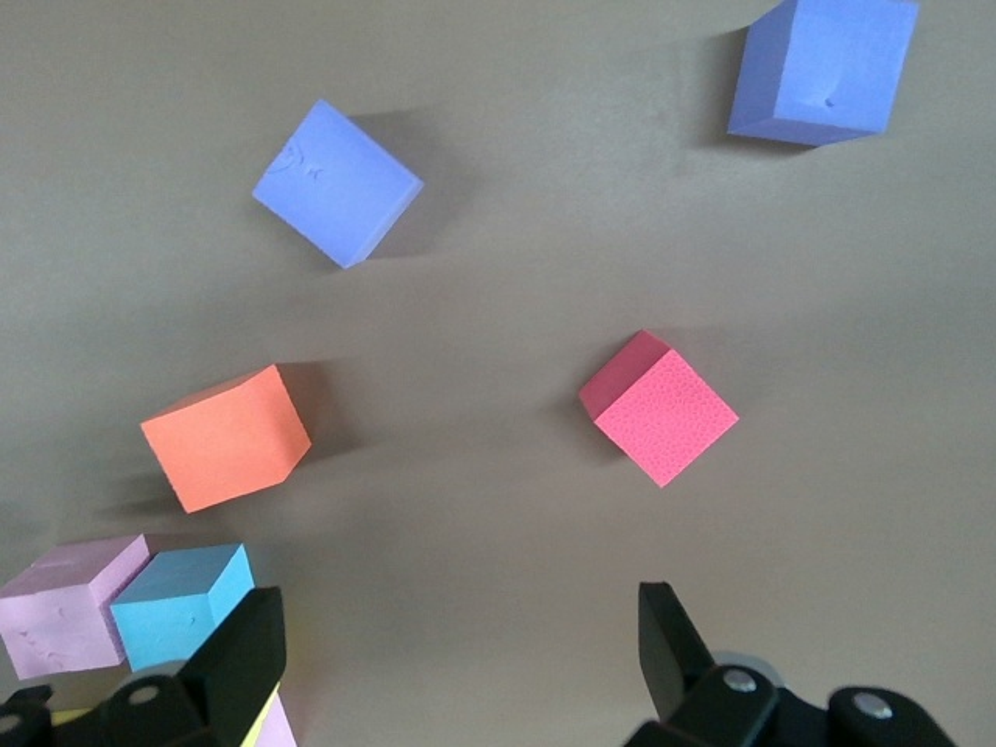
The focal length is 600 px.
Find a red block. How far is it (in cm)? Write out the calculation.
Position in the image: (648, 400)
Opposite edges: (609, 361), (700, 452)
Size in pixels = √((700 - 609)² + (452 - 361)²) = 129 px
Actual size ≈ 7.9 cm
Distance from the camera = focal length × actual size / size in pixels = 600 × 7.9 / 129 = 36.7 cm
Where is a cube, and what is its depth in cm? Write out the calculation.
Position in the image: (820, 69)
Opposite edges: (744, 57), (898, 79)
Size in pixels = √((898 - 744)² + (79 - 57)²) = 156 px
Actual size ≈ 7.8 cm
Distance from the camera = focal length × actual size / size in pixels = 600 × 7.8 / 156 = 30.0 cm
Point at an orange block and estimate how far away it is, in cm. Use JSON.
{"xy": [229, 442], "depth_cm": 34.0}
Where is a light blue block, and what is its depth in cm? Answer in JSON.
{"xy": [189, 590], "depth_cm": 37.2}
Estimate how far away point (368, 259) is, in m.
0.373
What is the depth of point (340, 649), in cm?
44.7
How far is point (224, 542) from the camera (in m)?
0.420
